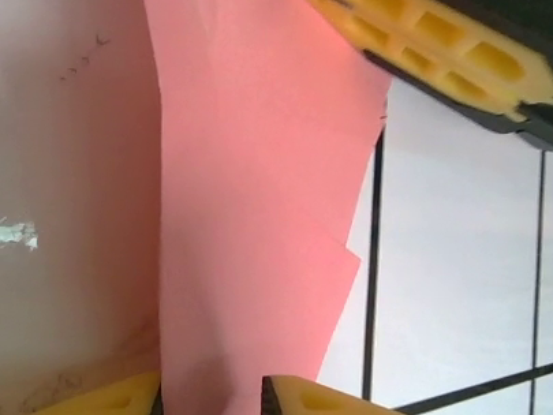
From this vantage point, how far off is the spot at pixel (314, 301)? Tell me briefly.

From the lens, the spot at pixel (314, 301) is about 12.8 cm away.

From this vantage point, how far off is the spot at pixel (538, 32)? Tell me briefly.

From the lens, the spot at pixel (538, 32) is about 8.5 cm away.

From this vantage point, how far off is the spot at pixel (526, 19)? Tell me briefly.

From the lens, the spot at pixel (526, 19) is about 8.5 cm away.

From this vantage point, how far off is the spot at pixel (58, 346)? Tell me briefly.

From the lens, the spot at pixel (58, 346) is about 8.7 cm away.

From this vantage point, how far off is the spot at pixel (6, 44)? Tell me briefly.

From the lens, the spot at pixel (6, 44) is about 8.0 cm away.

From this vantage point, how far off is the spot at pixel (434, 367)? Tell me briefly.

From the lens, the spot at pixel (434, 367) is about 16.7 cm away.

